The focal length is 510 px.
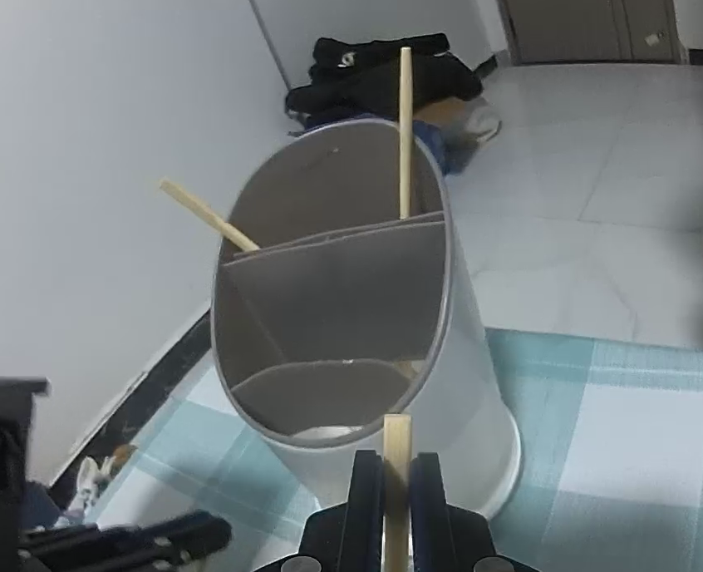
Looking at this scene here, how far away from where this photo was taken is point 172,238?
116.0 cm

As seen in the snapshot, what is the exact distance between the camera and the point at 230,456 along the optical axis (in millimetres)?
331

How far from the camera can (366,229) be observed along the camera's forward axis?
0.20m

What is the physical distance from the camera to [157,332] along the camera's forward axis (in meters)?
1.15

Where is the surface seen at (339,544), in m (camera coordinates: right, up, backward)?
(-0.003, -0.047, -0.086)

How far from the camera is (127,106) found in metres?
1.02

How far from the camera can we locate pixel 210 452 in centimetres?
34.1

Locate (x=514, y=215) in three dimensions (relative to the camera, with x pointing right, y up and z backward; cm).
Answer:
(40.6, 18.1, -123.6)

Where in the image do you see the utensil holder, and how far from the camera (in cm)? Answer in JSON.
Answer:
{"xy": [367, 341], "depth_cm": 22.8}

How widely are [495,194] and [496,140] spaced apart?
39.2 cm

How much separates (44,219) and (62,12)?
446mm

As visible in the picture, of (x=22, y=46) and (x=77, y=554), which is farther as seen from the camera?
(x=22, y=46)

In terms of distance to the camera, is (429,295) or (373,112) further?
(373,112)

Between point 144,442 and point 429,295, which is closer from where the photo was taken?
point 429,295

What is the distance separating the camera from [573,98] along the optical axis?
1.77 m

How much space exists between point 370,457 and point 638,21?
2.47 m

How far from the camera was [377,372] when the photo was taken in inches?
7.19

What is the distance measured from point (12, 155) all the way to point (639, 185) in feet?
4.74
